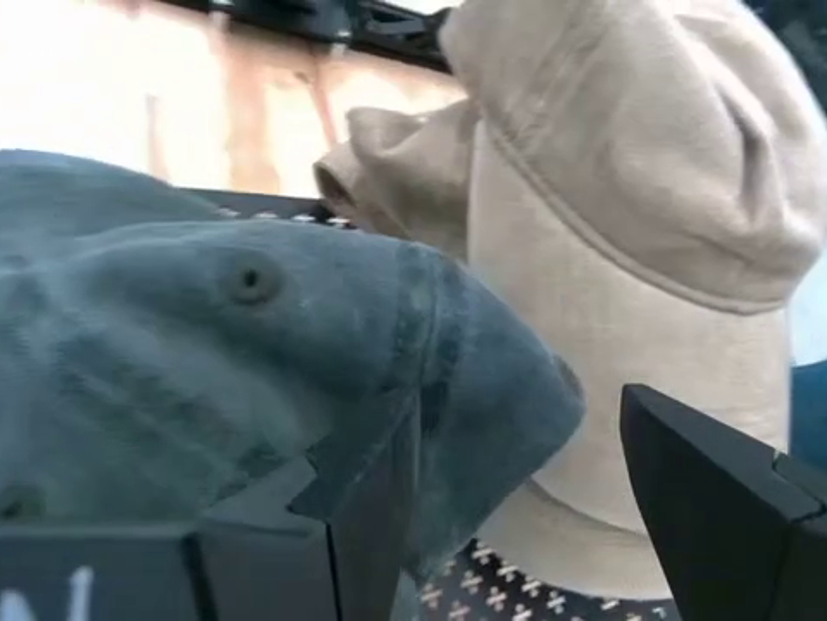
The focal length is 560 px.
Input: Counting the grey hat near <157, 337> and the tan hat near <652, 181>, how many lie further right in the image than the tan hat near <652, 181>: none or one?
Output: None
Input: Which half of the photo, left or right, would you crop off to get rid of the grey hat near <157, 337>?
Output: Left
